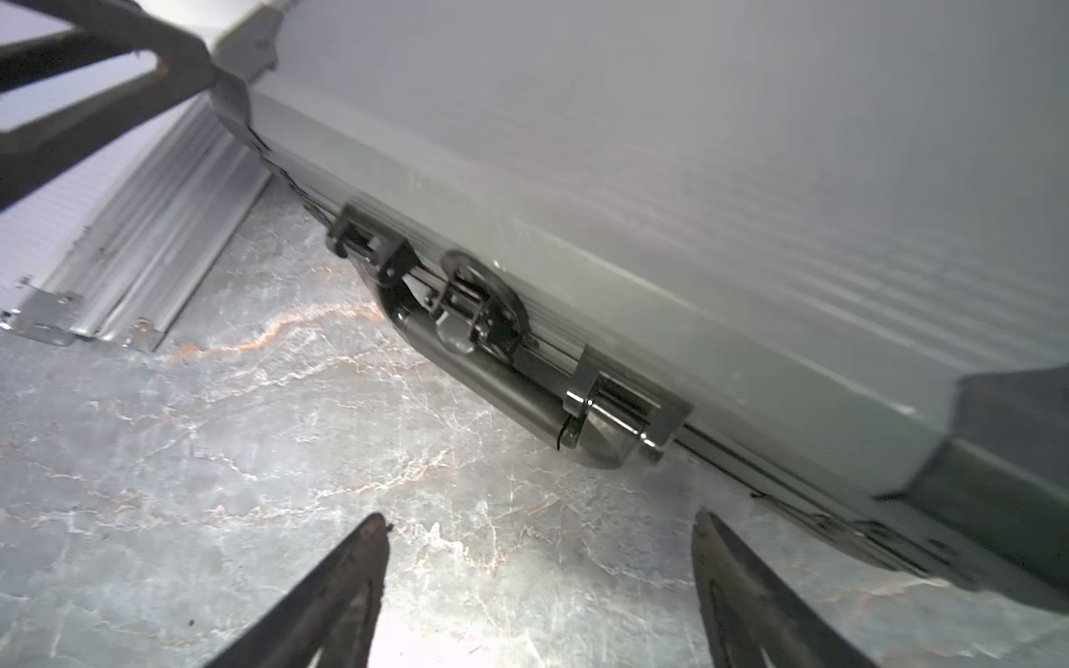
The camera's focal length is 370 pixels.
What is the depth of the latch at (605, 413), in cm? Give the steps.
Real size: about 3.3 cm
Opposite edges: (566, 392), (665, 447)
Size in the image = sqrt((665 - 566)^2 + (447 - 392)^2) = 113 px
Depth = focal length * real size / size in the image = 370 * 3.3 / 113 = 10.8 cm
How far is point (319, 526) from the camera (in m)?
0.191
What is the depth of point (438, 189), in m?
0.114
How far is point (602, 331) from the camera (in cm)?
10.3
